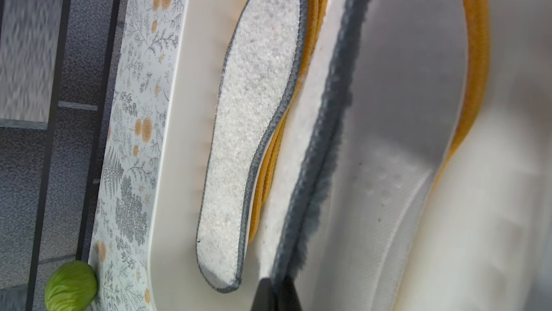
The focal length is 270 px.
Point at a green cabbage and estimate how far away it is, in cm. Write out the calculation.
Position in the image: (70, 290)
Opposite edges: (52, 274), (89, 303)
Apparent span = √((89 - 52)² + (303 - 274)²) = 47 px
Physical span ≈ 9.0 cm
Distance = focal length · physical span / apparent span = 270 · 9.0 / 47 = 51.7 cm
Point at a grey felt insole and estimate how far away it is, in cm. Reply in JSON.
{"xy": [262, 61], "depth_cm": 21.3}
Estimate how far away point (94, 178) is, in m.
0.665
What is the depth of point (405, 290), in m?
0.162
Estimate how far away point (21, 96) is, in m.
0.535
